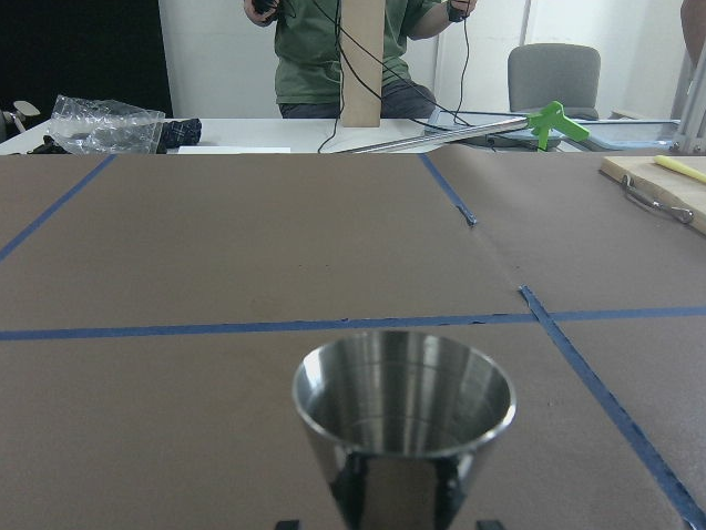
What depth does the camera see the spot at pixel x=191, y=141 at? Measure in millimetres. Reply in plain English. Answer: 1061 mm from the camera.
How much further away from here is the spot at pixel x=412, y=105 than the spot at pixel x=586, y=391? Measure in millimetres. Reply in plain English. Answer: Close to 1187 mm.
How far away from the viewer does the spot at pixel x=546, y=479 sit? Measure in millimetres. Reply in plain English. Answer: Estimated at 232 mm.
